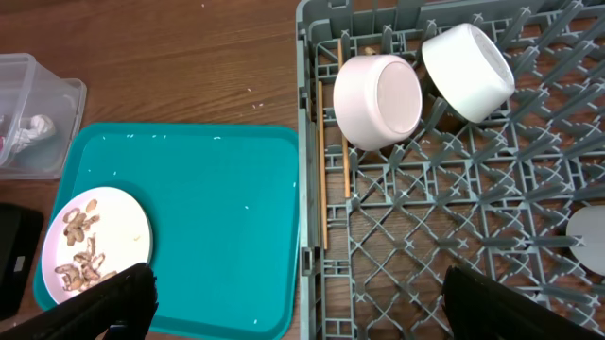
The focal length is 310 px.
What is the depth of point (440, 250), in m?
0.383
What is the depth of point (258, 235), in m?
0.437
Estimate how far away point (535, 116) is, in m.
0.401
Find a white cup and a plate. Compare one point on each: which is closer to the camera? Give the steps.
White cup: at (465, 62), depth ≈ 32.1 cm
Plate: at (120, 231), depth ≈ 47.1 cm
Comparison: 32.1 < 47.1
Answer: white cup
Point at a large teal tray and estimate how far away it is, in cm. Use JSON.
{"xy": [209, 175], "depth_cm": 47.6}
